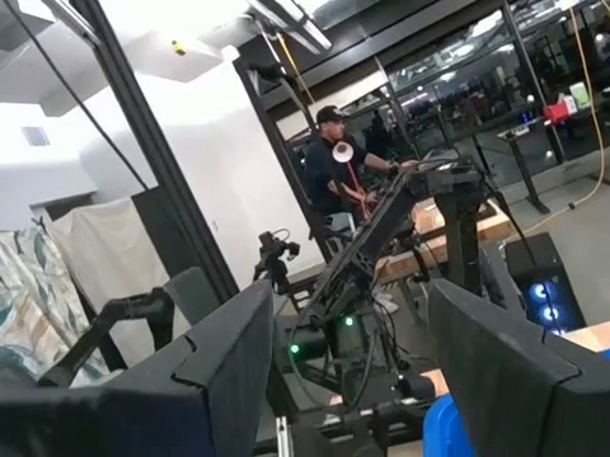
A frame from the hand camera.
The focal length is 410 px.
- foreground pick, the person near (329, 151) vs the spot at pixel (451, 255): The spot at pixel (451, 255)
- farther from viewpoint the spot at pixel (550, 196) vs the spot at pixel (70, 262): The spot at pixel (550, 196)
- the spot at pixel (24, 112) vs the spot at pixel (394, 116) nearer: The spot at pixel (24, 112)
